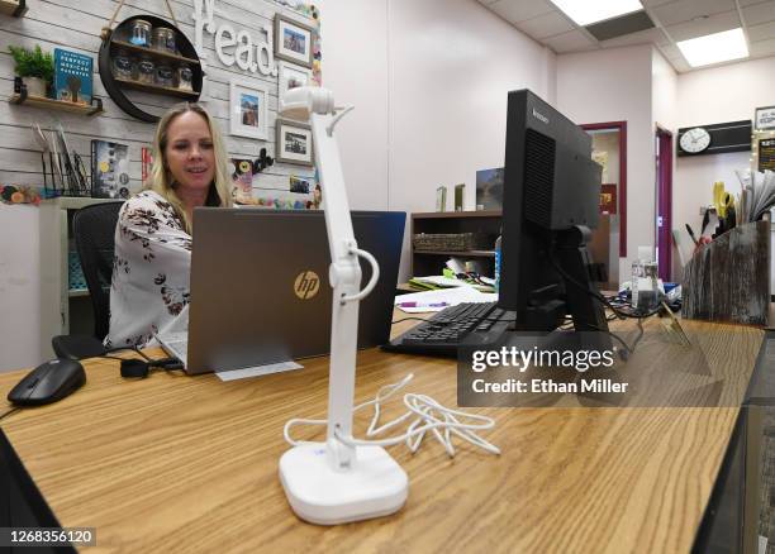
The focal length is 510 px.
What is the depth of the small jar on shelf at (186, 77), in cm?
218.2
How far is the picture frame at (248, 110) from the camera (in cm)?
244.7
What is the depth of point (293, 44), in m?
2.61
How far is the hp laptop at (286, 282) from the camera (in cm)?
78.4
